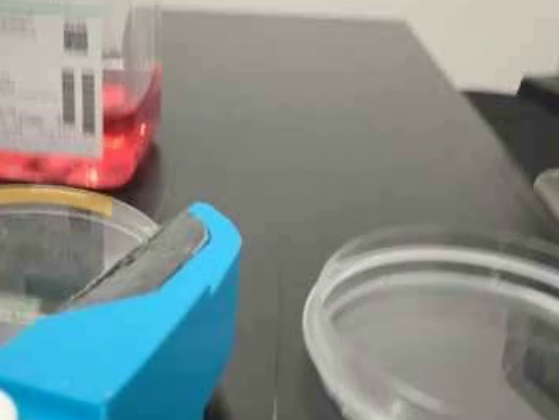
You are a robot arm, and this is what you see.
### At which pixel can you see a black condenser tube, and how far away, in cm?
The camera can't see the black condenser tube from here.

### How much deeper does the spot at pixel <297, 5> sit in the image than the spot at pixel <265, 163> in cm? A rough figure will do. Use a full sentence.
The distance from the camera to the spot at pixel <297, 5> minus the distance to the spot at pixel <265, 163> comes out to 71 cm.

